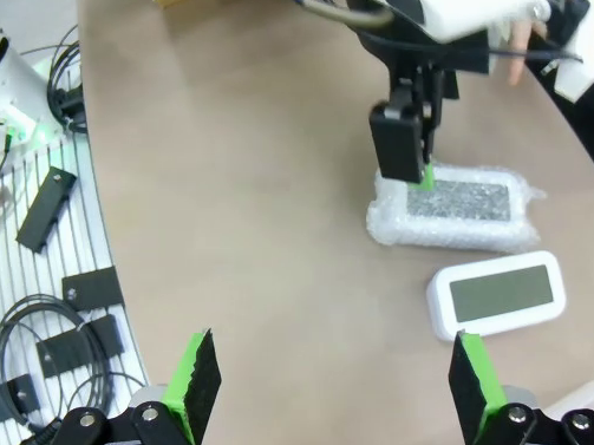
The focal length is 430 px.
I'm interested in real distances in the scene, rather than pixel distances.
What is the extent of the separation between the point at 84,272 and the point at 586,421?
26.91 inches

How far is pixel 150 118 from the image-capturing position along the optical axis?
53.1 cm

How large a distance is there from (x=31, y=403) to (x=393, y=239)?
59.9 cm

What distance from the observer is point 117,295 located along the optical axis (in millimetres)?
593

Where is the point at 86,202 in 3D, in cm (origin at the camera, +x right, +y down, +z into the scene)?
(-35.7, -3.4, 66.7)

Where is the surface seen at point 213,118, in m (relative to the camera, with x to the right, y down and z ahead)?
(-0.106, -0.131, 0.522)

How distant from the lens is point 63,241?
64.6cm

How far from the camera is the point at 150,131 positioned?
1.721 ft

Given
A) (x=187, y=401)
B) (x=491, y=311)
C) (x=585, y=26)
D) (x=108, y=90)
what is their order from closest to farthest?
(x=187, y=401)
(x=585, y=26)
(x=491, y=311)
(x=108, y=90)

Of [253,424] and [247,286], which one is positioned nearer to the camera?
[253,424]

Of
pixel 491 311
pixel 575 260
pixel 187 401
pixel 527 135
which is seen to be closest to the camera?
pixel 187 401

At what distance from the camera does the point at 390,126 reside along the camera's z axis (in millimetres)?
239

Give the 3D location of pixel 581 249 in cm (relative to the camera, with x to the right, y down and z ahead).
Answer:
(33.7, 3.3, 42.8)

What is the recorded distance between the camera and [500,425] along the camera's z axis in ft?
0.274

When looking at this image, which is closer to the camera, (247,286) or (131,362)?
(247,286)

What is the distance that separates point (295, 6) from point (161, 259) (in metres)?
0.407

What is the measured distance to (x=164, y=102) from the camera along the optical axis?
53.9 cm

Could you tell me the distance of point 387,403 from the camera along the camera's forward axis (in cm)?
39.7

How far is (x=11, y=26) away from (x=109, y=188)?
7.232 feet

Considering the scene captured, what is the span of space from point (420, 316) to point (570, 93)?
0.950ft

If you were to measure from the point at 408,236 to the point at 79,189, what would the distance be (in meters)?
0.559

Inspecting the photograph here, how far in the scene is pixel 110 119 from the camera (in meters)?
0.538
